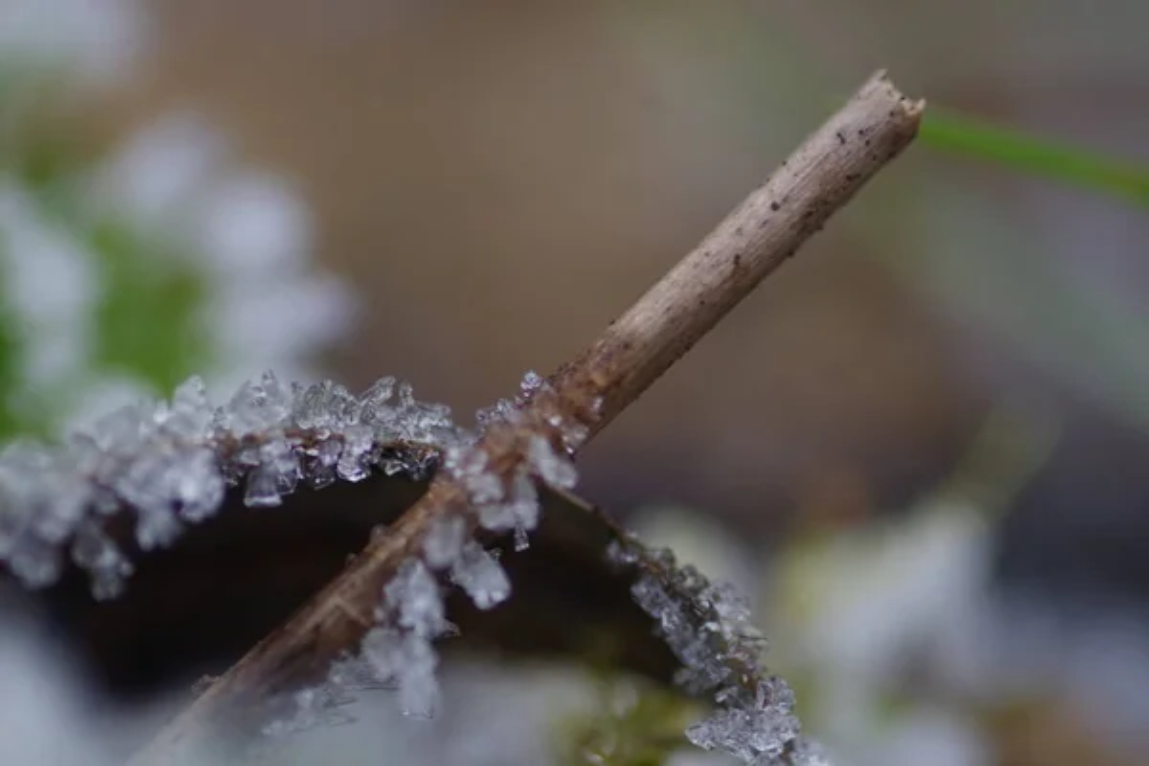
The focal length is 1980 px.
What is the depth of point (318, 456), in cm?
9.3
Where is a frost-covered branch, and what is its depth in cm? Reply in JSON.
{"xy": [546, 431], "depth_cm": 9.0}
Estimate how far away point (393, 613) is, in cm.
8.7
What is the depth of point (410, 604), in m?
0.087
